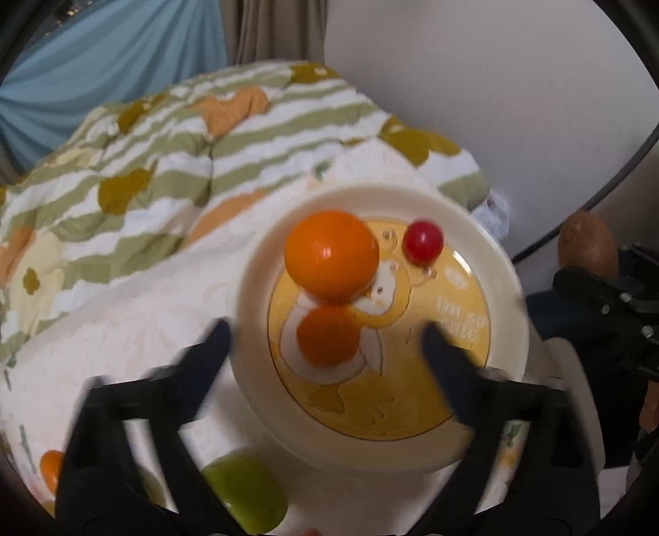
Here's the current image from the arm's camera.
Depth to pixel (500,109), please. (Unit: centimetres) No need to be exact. 45 cm
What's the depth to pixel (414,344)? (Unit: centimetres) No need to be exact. 15 cm
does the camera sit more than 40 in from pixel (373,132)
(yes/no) no
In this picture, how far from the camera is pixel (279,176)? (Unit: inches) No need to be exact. 17 in
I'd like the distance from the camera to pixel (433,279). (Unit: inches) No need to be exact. 7 in
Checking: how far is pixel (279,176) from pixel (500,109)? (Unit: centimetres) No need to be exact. 57 cm
